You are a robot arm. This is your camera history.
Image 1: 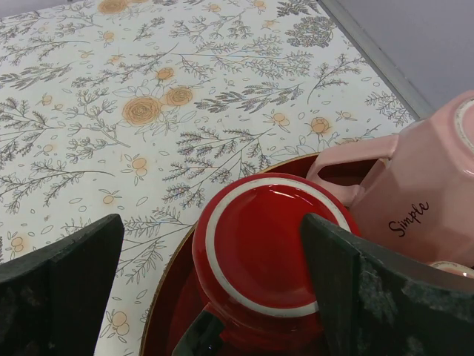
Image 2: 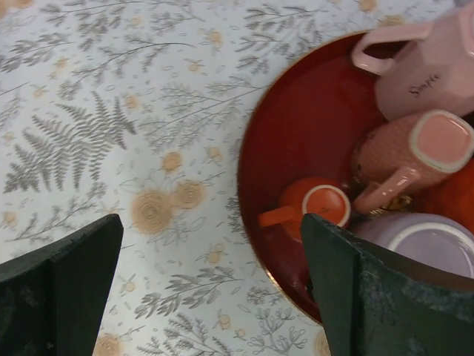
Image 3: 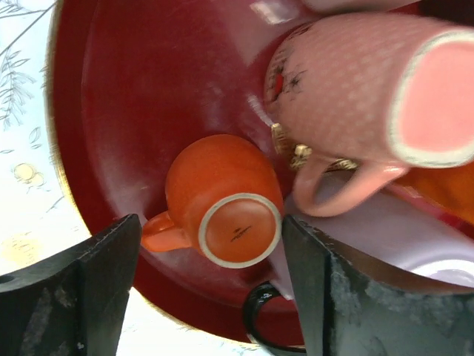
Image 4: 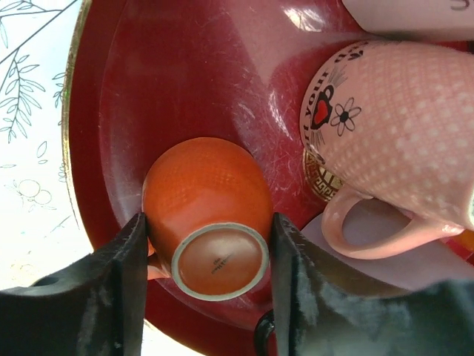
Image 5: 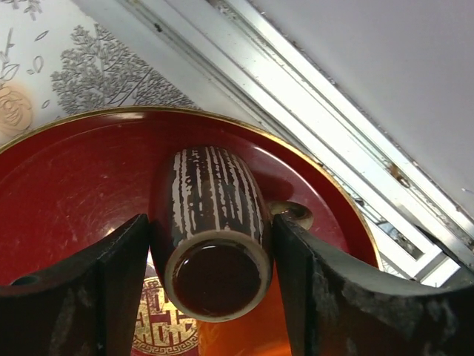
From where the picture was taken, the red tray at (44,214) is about 7.6 inches away.
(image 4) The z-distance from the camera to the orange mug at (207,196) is 4.8 inches.
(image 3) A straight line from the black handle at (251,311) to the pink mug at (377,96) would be 6.1 inches long.
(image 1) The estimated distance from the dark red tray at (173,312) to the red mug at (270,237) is 3.8 inches.
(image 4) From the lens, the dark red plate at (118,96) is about 5.6 inches away.
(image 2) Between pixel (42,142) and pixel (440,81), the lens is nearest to pixel (440,81).
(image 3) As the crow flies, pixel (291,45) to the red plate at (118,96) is 3.6 inches.
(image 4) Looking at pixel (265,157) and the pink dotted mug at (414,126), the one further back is pixel (265,157).
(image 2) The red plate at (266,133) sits 13.1 inches from the camera.
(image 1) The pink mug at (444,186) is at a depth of 6.1 inches.
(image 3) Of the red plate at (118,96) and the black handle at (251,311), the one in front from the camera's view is the red plate.
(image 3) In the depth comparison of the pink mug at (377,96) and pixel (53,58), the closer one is the pink mug at (377,96).
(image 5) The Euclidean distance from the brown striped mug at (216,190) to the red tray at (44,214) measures 5.2 inches.
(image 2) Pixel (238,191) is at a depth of 11.9 inches.
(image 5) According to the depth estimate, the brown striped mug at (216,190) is 5.1 inches from the camera.
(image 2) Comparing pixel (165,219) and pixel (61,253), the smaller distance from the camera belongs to pixel (61,253).
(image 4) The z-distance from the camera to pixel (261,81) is 6.2 inches.
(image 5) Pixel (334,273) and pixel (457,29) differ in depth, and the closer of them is pixel (334,273).
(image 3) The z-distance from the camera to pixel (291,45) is 6.4 inches.
